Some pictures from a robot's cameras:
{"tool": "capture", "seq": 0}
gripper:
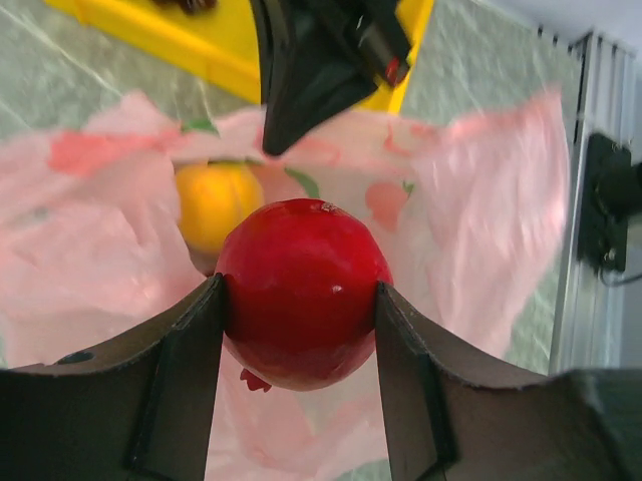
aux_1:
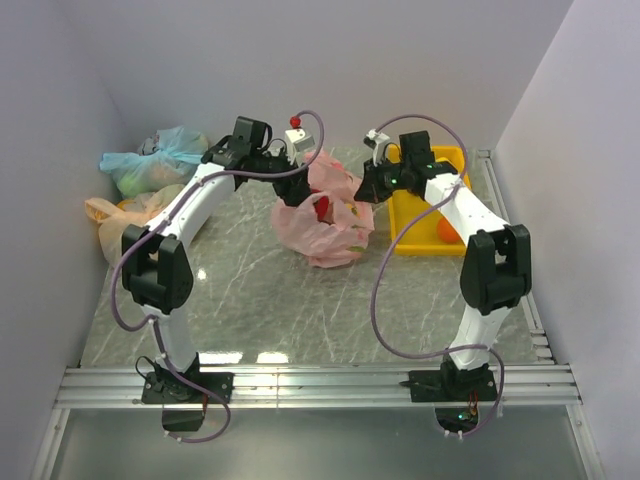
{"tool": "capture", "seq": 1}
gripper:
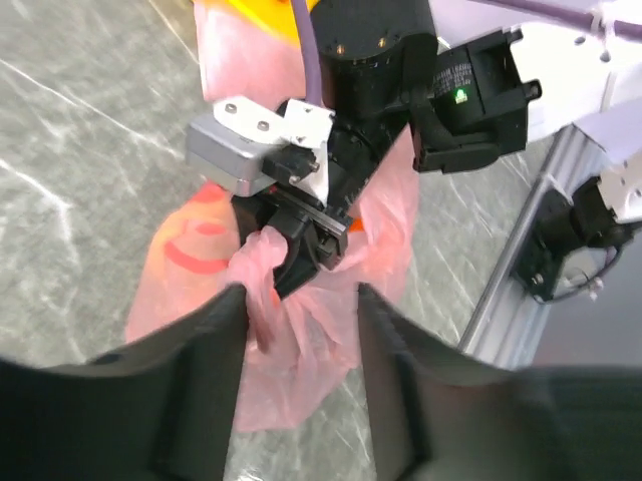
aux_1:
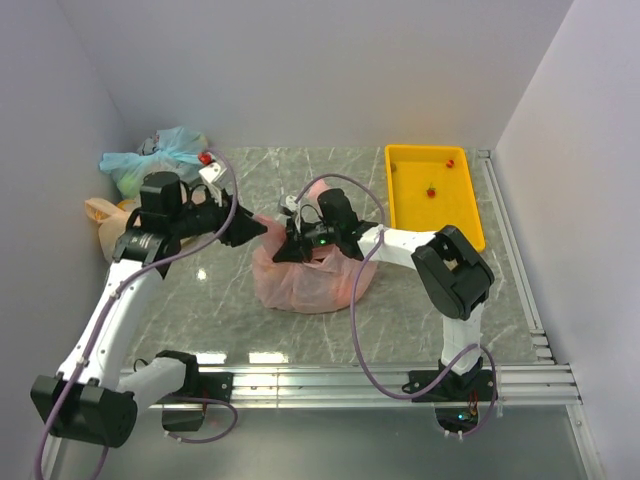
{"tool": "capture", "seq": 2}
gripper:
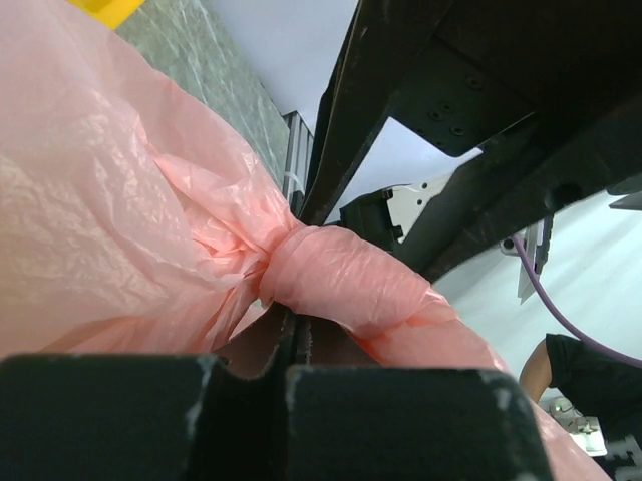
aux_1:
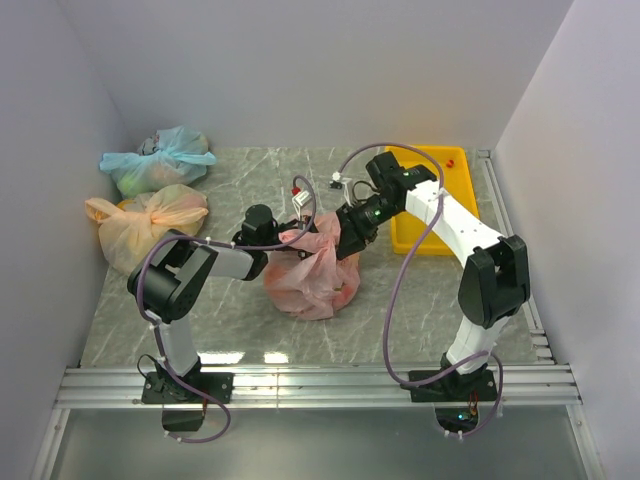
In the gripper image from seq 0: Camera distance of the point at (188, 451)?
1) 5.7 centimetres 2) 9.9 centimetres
2
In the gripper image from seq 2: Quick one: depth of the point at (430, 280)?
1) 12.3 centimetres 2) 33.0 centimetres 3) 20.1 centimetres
1
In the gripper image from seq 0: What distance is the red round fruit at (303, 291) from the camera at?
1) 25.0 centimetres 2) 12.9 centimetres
2
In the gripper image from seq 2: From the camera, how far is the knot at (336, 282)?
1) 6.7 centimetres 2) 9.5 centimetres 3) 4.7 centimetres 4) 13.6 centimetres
2
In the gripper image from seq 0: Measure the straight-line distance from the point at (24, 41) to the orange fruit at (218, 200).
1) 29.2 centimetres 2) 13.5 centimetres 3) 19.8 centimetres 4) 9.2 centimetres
1
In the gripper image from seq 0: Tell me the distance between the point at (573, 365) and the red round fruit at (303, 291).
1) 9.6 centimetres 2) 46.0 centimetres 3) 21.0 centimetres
2
